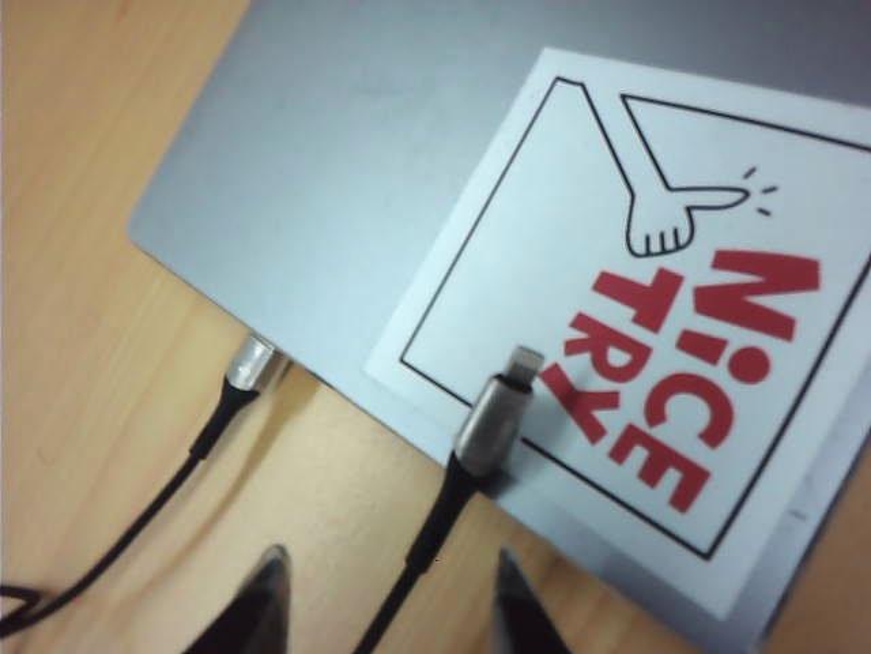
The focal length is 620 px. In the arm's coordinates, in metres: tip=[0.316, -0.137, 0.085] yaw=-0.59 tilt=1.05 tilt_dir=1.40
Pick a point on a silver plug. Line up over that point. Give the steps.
Silver plug: pixel (485, 439)
Going straight down, the gripper lands at: (544, 586)
Offset right in the image: about 0.005 m (measured in the arm's xy plane; from this camera angle, the point appears left of the landing spot)
Offset up in the image: about 0.025 m
Image right, in the arm's axes = (cos(yaw), sin(yaw)) = (cos(-0.59), sin(-0.59)) = (0.831, -0.556)
Image up, in the arm's axes = (-sin(yaw), cos(yaw)) = (0.556, 0.831)
Move = offset right * image right + offset up * image up = 0.005 * (0.831, -0.556) + 0.025 * (0.556, 0.831) = (0.018, 0.018) m
New position = tip + move = (0.316, -0.137) + (0.018, 0.018) = (0.334, -0.119) m
Length of the move = sqrt(0.018^2 + 0.018^2) = 0.025 m
Lined up to begin with (within 0.02 m)? 0.025 >= 0.02, so no
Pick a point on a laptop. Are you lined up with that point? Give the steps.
Laptop: pixel (415, 190)
Going straight down, the gripper lands at: (544, 586)
Offset right in the image: about -0.017 m
Offset up in the image: about 0.094 m
Image right, in the arm's axes = (cos(yaw), sin(yaw)) = (cos(-0.59), sin(-0.59)) = (0.831, -0.556)
Image up, in the arm's axes = (-sin(yaw), cos(yaw)) = (0.556, 0.831)
Move = offset right * image right + offset up * image up = -0.017 * (0.831, -0.556) + 0.094 * (0.556, 0.831) = (0.038, 0.088) m
New position = tip + move = (0.316, -0.137) + (0.038, 0.088) = (0.354, -0.049) m
Length of the move = sqrt(0.038^2 + 0.088^2) = 0.096 m
Lined up (within 0.02 m)? 0.096 >= 0.02, so no
